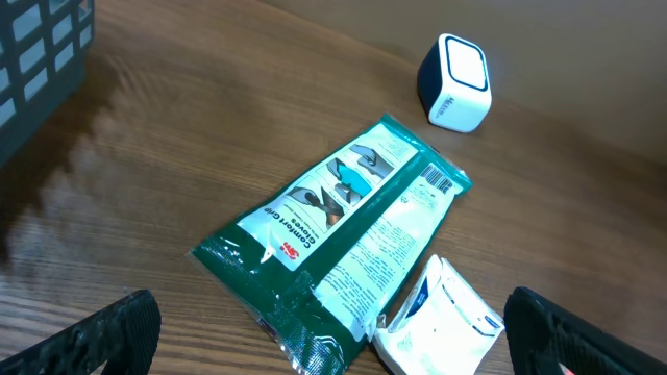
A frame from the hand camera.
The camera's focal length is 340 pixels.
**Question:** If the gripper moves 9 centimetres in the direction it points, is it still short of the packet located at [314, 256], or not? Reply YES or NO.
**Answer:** YES

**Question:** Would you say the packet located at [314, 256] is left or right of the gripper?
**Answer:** It's left for the packet located at [314, 256].

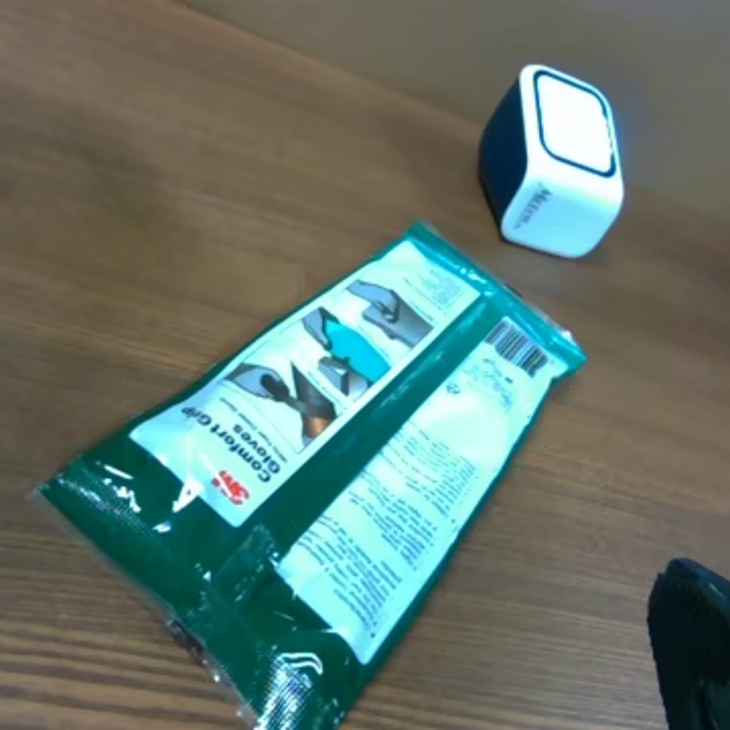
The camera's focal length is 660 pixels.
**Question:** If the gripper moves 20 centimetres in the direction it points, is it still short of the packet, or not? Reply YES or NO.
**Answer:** NO

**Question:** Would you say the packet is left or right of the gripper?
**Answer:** It's left for the packet.

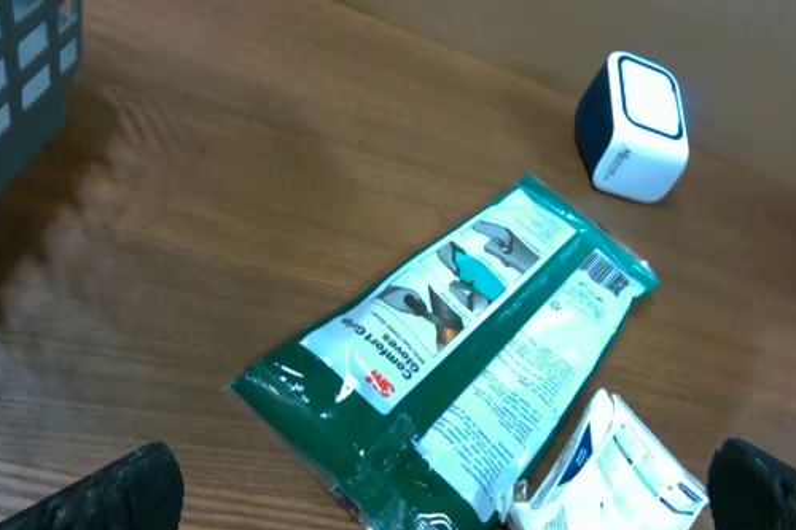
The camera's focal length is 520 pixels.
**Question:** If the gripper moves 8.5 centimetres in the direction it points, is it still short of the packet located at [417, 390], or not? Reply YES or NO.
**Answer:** YES

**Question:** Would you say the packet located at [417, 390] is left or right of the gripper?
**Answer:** It's left for the packet located at [417, 390].

